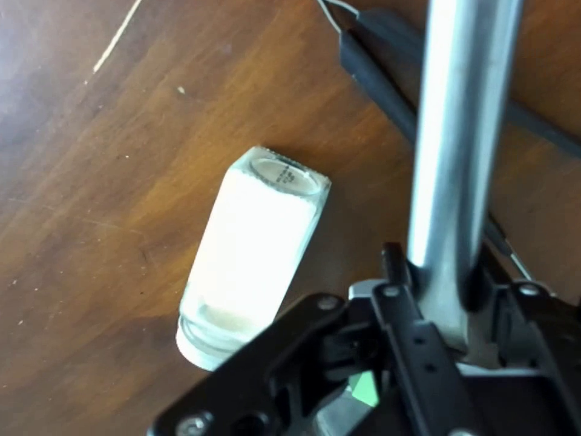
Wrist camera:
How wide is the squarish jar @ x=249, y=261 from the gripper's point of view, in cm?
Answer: approx. 4.3 cm
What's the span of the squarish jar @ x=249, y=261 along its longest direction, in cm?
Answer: approx. 11.1 cm
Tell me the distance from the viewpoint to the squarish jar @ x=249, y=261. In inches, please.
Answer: approx. 7.6 in
